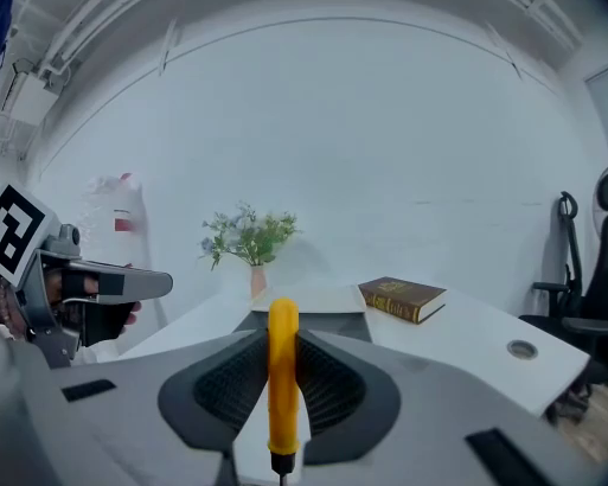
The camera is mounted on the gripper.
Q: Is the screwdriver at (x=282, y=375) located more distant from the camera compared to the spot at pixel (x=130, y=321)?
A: No
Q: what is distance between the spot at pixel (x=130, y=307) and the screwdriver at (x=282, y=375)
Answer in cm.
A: Taking depth into account, the spot at pixel (x=130, y=307) and the screwdriver at (x=282, y=375) are 17 cm apart.
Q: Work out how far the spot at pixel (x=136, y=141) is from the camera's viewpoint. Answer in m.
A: The spot at pixel (x=136, y=141) lies at roughly 0.70 m from the camera.
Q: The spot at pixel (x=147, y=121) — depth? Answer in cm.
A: From the viewpoint of this photo, the spot at pixel (x=147, y=121) is 69 cm away.
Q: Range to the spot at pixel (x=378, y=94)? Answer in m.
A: The spot at pixel (x=378, y=94) lies at roughly 0.63 m from the camera.
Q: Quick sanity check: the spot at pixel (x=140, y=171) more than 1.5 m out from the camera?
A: No
